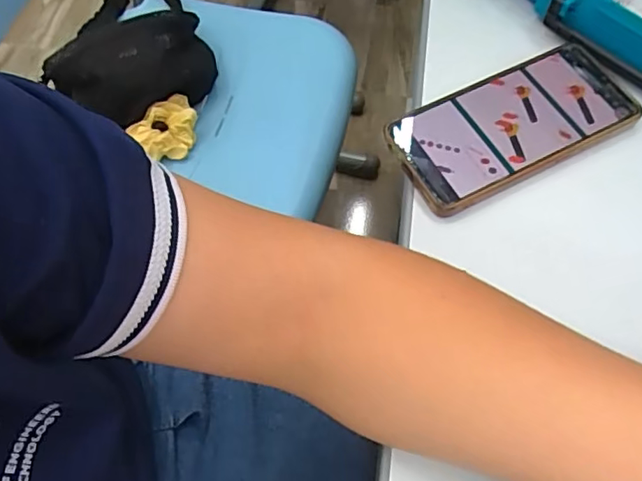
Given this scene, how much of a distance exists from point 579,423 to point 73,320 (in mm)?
191

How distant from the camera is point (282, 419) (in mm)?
417

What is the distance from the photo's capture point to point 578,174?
0.351m

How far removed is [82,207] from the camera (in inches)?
7.66

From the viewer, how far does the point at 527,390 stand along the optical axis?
0.724ft

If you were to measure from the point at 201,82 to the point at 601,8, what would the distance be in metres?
0.489

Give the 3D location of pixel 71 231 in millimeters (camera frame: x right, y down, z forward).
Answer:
(-85, -3, 191)

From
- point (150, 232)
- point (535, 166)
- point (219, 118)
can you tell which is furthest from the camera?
point (219, 118)

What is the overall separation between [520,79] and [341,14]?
99.2 cm

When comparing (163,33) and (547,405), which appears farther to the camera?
(163,33)

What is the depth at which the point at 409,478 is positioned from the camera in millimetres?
276

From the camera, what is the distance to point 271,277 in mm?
249

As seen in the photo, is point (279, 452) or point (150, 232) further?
point (279, 452)

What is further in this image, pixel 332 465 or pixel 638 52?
pixel 332 465

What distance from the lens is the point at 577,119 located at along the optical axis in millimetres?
352

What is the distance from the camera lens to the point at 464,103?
0.362 metres

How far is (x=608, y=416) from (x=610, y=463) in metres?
0.017

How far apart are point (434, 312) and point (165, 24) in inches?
21.78

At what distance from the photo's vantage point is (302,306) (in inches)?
9.89

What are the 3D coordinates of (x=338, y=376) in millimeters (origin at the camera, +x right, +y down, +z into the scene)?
(8, 61, 251)

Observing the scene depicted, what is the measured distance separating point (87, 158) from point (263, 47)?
615mm

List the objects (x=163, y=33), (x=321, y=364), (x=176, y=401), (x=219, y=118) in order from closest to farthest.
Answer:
(x=321, y=364) < (x=176, y=401) < (x=163, y=33) < (x=219, y=118)

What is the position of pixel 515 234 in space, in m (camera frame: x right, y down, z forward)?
(0.123, -0.004, 0.351)
